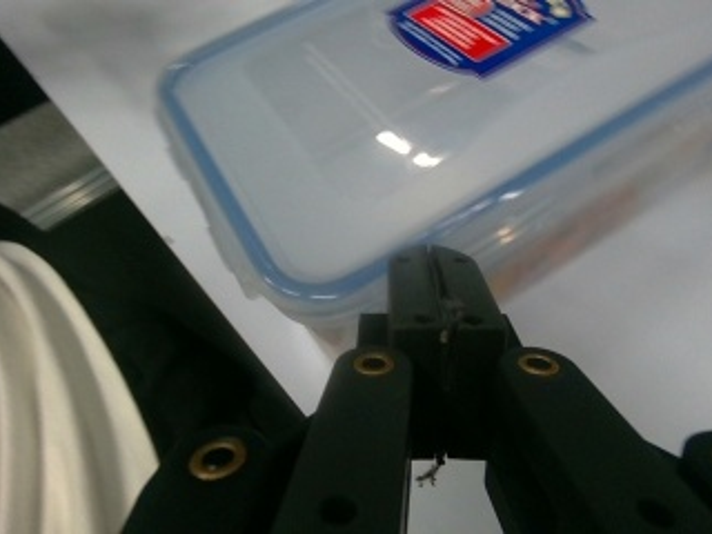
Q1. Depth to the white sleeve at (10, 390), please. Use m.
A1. 0.198 metres.

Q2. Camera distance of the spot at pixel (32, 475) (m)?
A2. 0.182 metres.

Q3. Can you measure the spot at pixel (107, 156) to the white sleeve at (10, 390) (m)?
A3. 0.121 metres.

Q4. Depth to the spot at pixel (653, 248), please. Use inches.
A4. 6.7 inches.

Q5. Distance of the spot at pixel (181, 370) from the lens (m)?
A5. 0.238 metres.

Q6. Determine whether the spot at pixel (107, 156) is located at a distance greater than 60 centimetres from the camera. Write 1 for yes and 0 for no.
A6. 0

